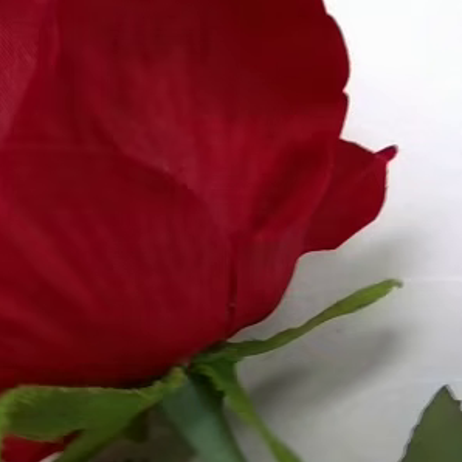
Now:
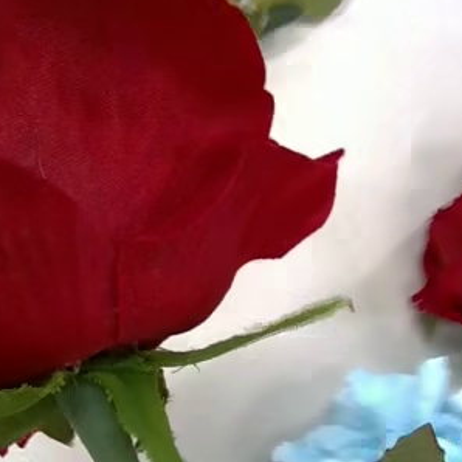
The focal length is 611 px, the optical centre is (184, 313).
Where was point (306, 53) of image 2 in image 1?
out of view
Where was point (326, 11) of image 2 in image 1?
out of view
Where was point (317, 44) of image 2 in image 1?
out of view
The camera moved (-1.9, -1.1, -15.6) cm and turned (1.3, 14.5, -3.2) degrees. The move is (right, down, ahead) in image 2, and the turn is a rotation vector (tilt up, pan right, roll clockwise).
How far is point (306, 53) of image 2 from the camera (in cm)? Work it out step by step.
Same point in image 1: out of view, so can't triangulate
Depth by eye ≈ 34.3 cm
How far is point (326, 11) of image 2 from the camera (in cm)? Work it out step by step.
Same point in image 1: out of view, so can't triangulate
Depth by eye ≈ 35.0 cm
